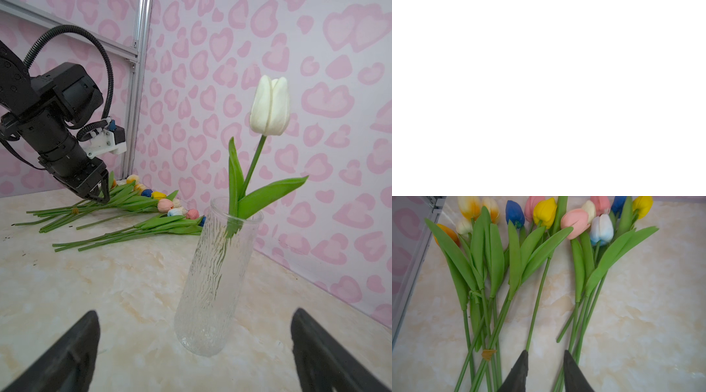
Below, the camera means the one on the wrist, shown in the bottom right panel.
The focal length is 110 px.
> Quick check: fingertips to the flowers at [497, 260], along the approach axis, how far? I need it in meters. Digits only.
0.114
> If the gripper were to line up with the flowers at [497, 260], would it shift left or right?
left
